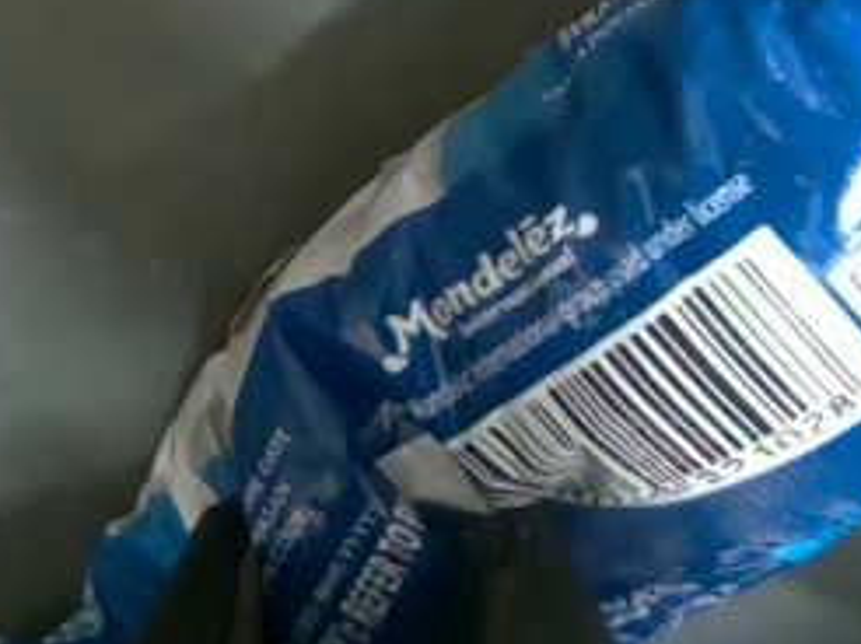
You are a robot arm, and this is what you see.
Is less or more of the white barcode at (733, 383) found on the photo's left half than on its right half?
Less

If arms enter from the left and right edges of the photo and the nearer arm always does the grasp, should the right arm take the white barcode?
Yes

